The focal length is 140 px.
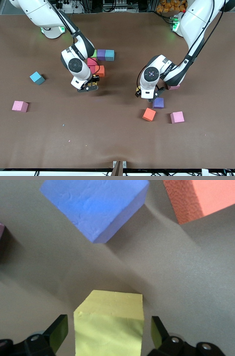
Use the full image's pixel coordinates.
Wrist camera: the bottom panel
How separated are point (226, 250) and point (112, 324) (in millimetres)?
147

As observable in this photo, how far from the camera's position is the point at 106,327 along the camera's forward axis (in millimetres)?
127

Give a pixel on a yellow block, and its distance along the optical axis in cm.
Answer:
(109, 325), 12.6 cm

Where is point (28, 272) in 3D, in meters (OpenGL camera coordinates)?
(-0.123, -0.004, -0.193)

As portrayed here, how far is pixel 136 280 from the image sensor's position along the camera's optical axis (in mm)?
176

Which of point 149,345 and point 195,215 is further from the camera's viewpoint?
point 149,345

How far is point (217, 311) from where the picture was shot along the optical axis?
17.2cm

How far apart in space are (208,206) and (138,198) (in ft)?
0.166

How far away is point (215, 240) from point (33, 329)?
0.887 ft

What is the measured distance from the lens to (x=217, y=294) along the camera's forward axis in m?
0.168

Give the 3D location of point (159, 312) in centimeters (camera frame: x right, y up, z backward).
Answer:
(5.3, -5.5, -18.1)

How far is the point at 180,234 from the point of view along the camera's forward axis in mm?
159

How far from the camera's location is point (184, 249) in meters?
0.162

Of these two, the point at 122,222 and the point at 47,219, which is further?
the point at 47,219

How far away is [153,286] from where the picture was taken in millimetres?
175

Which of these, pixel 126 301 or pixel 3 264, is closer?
pixel 126 301

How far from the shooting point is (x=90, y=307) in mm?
139

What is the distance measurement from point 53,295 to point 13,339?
10.7 centimetres
